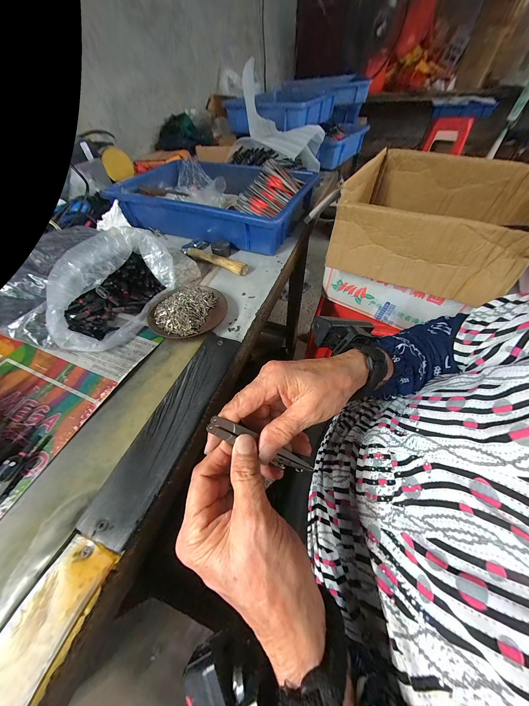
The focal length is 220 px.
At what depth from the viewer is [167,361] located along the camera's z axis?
0.296m

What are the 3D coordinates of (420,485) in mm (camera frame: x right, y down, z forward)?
(121, 103, 173)

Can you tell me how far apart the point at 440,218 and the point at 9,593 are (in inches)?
23.55

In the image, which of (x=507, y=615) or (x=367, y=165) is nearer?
(x=507, y=615)

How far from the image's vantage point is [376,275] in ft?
1.373

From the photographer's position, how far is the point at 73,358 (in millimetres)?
303

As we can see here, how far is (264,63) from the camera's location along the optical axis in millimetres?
1170

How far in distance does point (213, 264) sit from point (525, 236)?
0.453 meters

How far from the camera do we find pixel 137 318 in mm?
333

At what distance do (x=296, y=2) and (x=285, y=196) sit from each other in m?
1.993

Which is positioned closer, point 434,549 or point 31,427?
point 434,549

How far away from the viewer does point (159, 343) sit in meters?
0.313

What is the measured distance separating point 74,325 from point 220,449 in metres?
0.303

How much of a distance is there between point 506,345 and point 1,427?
1.643 ft

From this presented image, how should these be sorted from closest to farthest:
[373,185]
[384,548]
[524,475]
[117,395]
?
1. [524,475]
2. [384,548]
3. [117,395]
4. [373,185]

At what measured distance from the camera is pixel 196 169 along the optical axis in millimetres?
624

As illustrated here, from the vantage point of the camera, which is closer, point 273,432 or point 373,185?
point 273,432

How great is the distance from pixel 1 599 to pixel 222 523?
0.178 meters

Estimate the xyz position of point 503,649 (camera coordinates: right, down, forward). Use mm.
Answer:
(113, 140, 105)

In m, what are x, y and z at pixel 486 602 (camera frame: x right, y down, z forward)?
(0.116, 0.130, 0.116)

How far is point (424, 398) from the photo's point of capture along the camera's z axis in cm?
21.2

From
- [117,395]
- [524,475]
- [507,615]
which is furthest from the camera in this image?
[117,395]

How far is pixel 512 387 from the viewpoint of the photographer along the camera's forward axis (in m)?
0.156
